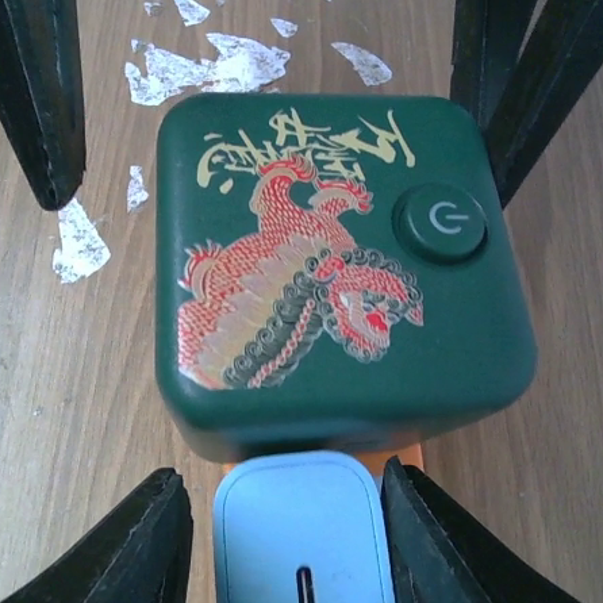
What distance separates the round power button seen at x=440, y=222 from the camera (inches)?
3.1 inches.
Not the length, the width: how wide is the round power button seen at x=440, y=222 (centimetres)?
1.3 centimetres.
